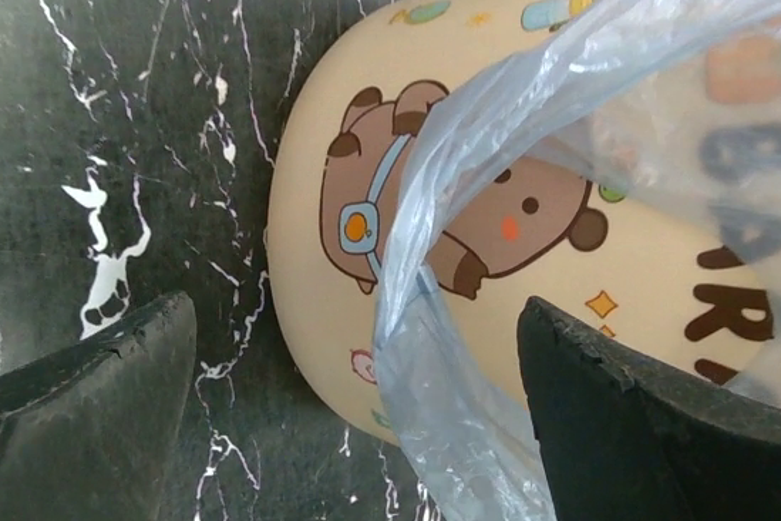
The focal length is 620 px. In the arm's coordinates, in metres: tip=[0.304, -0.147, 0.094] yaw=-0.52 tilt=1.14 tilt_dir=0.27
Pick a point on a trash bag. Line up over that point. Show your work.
Trash bag: pixel (750, 93)
Spot straight below the gripper: (354, 306)
Error right in the image ≈ 0.045 m
Error up in the image ≈ 0.051 m
Image right, in the arm's axes = (cos(yaw), sin(yaw)) = (cos(-0.52), sin(-0.52)) = (0.868, -0.497)
Image up, in the arm's axes = (-sin(yaw), cos(yaw)) = (0.497, 0.868)
Move = error right * image right + error up * image up = 0.045 * (0.868, -0.497) + 0.051 * (0.497, 0.868) = (0.064, 0.022) m
New position = tip + move = (0.304, -0.147) + (0.064, 0.022) = (0.368, -0.125) m
Length of the move = sqrt(0.064^2 + 0.022^2) = 0.068 m
Already lined up (within 0.02 m)? 0.068 >= 0.02, so no
